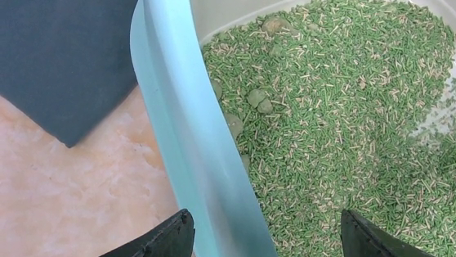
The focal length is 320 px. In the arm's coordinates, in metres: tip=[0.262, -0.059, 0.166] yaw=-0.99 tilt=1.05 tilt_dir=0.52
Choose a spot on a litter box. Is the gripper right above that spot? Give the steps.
Litter box: pixel (178, 13)
Going straight down, the gripper lands at: (267, 218)
Offset right in the picture ≈ -0.044 m
Offset up in the picture ≈ 0.092 m
Picture right, in the arm's axes = (cos(yaw), sin(yaw)) = (cos(-0.99), sin(-0.99)) = (0.549, -0.836)
Picture up, in the arm's axes = (-sin(yaw), cos(yaw)) = (0.836, 0.549)
Move = offset right × picture right + offset up × picture up = -0.044 × (0.549, -0.836) + 0.092 × (0.836, 0.549) = (0.053, 0.087) m
Target = tip + move = (0.262, -0.059) + (0.053, 0.087) = (0.315, 0.028) m
Distance to move = √(0.053² + 0.087²) = 0.102 m
Lined up (within 0.02 m)? 0.102 ≥ 0.02, so no
